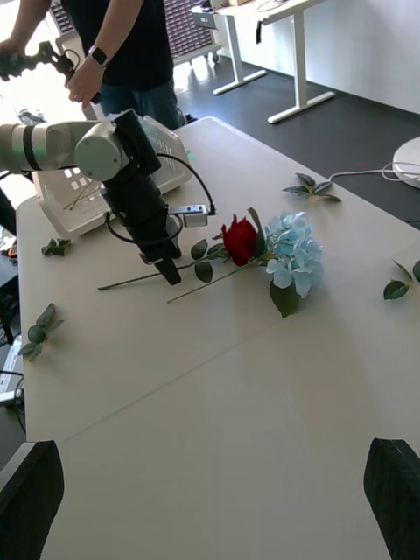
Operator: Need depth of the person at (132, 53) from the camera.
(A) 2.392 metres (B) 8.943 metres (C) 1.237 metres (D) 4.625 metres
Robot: (C)
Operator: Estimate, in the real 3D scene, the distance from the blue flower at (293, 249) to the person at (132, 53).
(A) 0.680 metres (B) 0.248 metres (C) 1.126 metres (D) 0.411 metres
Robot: (C)
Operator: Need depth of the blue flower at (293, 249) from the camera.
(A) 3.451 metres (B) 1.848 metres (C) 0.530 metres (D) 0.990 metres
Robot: (C)
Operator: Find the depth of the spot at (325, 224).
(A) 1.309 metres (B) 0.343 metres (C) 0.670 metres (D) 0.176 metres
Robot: (C)
